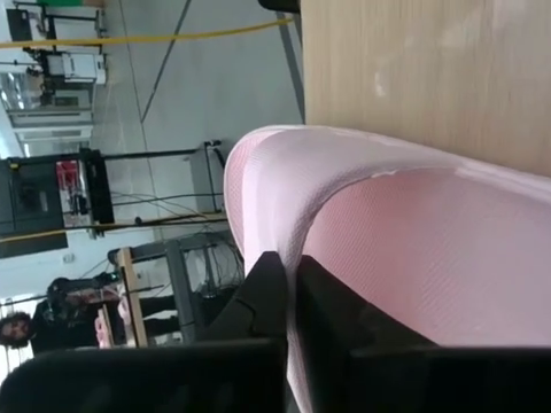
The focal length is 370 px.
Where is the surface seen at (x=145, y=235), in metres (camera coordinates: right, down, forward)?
(-0.969, 0.217, 2.718)

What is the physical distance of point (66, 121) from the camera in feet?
18.06

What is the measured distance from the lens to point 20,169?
212.9 centimetres

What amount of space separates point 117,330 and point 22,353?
0.66 meters

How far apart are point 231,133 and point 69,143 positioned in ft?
13.52

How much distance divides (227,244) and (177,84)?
1599mm

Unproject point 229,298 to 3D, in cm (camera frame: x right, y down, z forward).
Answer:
(-30.0, 59.1, 236.3)

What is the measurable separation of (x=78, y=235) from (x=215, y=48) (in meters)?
1.62

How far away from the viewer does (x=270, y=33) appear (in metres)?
2.00

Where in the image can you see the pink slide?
(287, 246)

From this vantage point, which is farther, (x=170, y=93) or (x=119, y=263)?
(x=170, y=93)

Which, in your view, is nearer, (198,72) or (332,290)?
(332,290)

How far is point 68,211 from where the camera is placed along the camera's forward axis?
230.2 cm

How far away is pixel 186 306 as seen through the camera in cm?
233.2

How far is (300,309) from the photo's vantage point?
0.09 metres

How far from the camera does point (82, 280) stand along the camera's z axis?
8.340 feet

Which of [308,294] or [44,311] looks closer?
[308,294]

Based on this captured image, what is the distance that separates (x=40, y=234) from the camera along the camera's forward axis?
2171 millimetres

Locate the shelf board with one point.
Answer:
(465, 69)
